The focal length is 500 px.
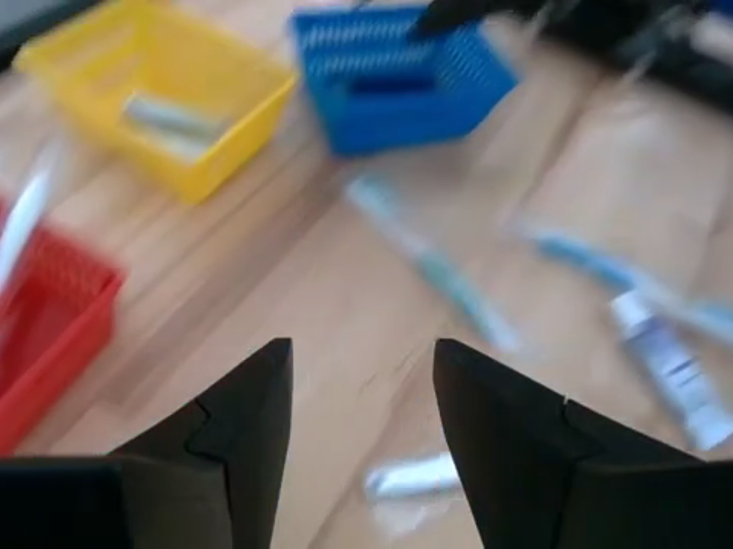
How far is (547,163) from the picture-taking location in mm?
429

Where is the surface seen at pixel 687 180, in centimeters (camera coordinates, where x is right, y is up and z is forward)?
(27.8, 8.1, 45.4)

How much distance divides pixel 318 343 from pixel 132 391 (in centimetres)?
11.0

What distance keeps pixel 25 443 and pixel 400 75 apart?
397 mm

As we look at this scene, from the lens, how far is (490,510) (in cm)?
8.2

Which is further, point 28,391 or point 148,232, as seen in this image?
point 148,232

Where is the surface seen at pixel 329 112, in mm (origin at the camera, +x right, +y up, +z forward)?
(-28, 116, 354)

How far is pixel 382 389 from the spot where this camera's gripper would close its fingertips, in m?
0.190

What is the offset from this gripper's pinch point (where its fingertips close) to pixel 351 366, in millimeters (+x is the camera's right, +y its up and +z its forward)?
(-9, -35, 187)

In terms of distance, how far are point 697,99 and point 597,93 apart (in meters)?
0.106

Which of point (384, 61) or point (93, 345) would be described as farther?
point (384, 61)

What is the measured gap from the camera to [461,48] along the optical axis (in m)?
0.430

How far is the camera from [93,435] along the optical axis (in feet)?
0.808

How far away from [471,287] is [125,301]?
22.5 cm

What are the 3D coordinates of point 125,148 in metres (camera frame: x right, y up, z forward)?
(-0.161, 0.084, 0.317)

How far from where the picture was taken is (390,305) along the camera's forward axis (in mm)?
325

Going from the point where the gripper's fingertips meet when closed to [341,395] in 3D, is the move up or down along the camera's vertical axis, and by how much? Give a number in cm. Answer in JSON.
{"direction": "down", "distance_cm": 5.0}

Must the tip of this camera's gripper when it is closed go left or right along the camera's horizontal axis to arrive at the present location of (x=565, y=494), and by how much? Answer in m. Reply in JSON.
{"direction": "right", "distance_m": 0.024}

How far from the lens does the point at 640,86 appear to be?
1.706ft

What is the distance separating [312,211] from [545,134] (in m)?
0.231

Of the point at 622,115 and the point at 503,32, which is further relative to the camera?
the point at 503,32

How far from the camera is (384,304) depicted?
32.4cm

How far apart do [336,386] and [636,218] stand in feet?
0.939

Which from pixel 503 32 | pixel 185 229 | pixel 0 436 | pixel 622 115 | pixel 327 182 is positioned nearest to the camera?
pixel 0 436

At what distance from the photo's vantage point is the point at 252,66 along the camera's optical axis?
35.1 cm

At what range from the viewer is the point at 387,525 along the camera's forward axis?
256 mm

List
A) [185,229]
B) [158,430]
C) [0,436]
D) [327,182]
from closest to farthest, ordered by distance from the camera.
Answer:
[158,430] < [0,436] < [185,229] < [327,182]
